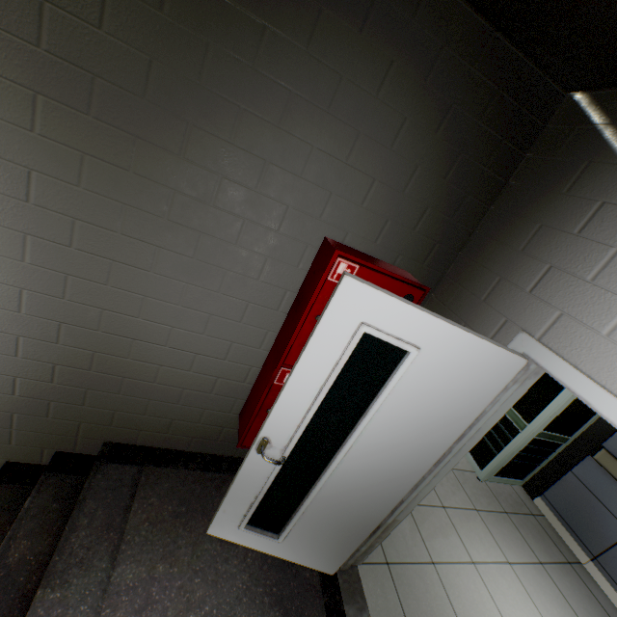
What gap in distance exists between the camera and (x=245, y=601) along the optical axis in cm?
193

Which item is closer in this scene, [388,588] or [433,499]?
[388,588]

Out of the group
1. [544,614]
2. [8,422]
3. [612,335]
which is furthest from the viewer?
[544,614]

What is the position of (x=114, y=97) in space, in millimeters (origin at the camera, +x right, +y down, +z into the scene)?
(-876, -950, 1392)

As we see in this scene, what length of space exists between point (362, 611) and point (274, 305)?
7.30 ft

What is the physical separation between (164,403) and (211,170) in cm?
169

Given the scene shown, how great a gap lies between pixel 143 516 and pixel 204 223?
77.9 inches

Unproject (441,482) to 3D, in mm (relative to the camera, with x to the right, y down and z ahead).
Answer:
(1550, 2035, 3607)

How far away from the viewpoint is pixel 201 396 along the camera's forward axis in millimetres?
2334

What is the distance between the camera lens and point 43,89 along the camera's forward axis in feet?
4.38

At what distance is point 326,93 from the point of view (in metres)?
1.53

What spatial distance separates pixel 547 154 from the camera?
174 cm

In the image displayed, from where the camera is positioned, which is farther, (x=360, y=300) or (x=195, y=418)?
(x=195, y=418)

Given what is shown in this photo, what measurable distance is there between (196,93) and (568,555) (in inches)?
218

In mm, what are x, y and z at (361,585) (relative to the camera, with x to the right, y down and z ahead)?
(391, 2060, 2293)

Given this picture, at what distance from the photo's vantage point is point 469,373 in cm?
151

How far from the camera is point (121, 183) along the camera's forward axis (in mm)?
1561

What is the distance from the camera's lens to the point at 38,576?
5.79ft

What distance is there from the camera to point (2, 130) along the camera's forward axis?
1.38 m

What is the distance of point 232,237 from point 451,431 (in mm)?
1623

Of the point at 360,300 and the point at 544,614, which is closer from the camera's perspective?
the point at 360,300

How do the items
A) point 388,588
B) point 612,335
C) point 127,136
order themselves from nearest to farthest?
1. point 612,335
2. point 127,136
3. point 388,588

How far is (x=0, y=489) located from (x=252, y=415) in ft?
6.01
